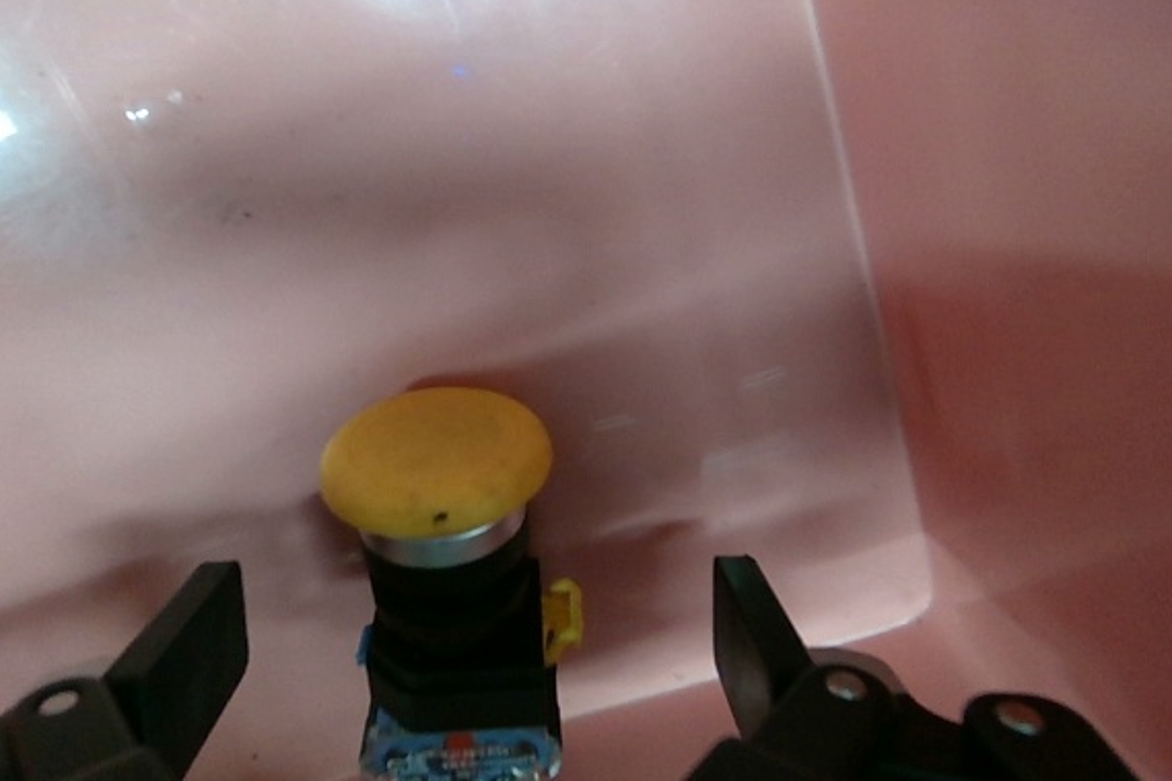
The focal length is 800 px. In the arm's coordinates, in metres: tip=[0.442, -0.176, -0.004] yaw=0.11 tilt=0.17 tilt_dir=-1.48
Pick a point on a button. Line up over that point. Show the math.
Button: pixel (441, 565)
Spot straight below the gripper: (481, 579)
Gap right in the picture ≈ -0.005 m
Gap up in the picture ≈ 0.021 m
Picture right, in the arm's axes = (cos(yaw), sin(yaw)) = (cos(0.11), sin(0.11)) = (0.994, 0.110)
Picture up, in the arm's axes = (-sin(yaw), cos(yaw)) = (-0.110, 0.994)
Move = gap right * picture right + gap up * picture up = -0.005 * (0.994, 0.110) + 0.021 * (-0.110, 0.994) = (-0.007, 0.020) m
Goal = tip + move = (0.442, -0.176) + (-0.007, 0.020) = (0.435, -0.156) m
Distance to move = sqrt((-0.007)^2 + 0.020^2) = 0.021 m
Lined up to begin with (within 0.02 m)? 0.021 >= 0.02, so no
